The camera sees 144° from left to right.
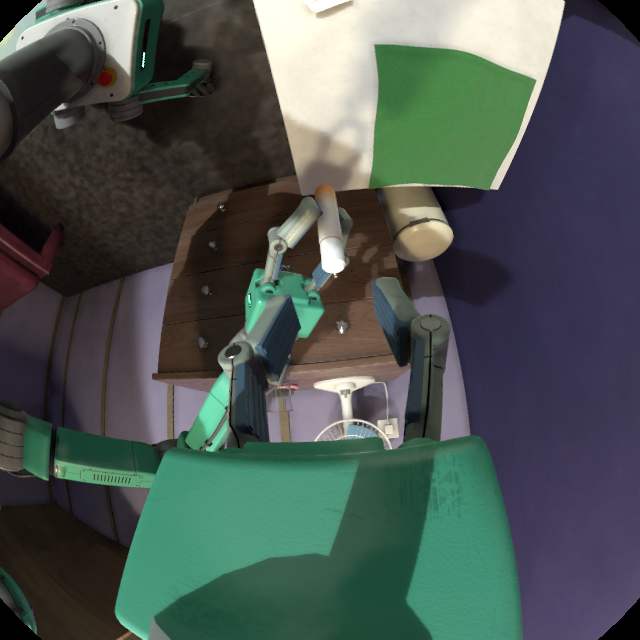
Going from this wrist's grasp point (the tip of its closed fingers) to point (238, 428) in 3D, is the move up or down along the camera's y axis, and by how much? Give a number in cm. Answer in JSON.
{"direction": "down", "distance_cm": 3.5}

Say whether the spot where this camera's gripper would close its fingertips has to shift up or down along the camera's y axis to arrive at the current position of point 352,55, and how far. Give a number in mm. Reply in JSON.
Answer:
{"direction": "up", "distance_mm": 374}

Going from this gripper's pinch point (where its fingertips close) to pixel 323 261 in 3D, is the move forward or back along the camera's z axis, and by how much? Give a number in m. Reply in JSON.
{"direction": "forward", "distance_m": 0.053}

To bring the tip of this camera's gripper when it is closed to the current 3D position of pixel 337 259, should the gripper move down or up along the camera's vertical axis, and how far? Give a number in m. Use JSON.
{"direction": "up", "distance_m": 0.040}

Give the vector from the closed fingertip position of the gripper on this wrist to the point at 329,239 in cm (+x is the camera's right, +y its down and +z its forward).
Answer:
(0.0, -5.7, 5.5)

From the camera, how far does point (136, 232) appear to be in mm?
1104

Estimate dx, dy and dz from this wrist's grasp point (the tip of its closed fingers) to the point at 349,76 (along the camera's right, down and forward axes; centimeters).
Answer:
(3.7, -36.0, 12.9)

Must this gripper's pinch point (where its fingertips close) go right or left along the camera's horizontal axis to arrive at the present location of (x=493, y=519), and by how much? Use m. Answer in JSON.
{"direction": "right", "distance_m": 0.019}

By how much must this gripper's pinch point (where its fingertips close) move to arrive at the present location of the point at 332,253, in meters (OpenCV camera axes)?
(0.002, -0.045, 0.050)

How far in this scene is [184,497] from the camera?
3.7cm

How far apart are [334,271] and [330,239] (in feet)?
0.079

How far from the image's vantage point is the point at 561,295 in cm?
39.7

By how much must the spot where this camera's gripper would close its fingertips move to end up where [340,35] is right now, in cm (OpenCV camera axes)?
(2.1, -38.5, 6.3)

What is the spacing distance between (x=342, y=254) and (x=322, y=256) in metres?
0.015

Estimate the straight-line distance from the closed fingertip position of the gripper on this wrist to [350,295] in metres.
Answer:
0.582

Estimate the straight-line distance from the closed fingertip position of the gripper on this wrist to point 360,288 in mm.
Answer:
594

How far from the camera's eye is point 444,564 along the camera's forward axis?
2.1 cm

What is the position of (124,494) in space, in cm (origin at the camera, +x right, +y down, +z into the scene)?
(-114.3, 102.0, 92.9)

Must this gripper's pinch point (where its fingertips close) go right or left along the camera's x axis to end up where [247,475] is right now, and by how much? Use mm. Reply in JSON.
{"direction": "left", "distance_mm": 21}

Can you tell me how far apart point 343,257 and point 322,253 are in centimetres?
1.6
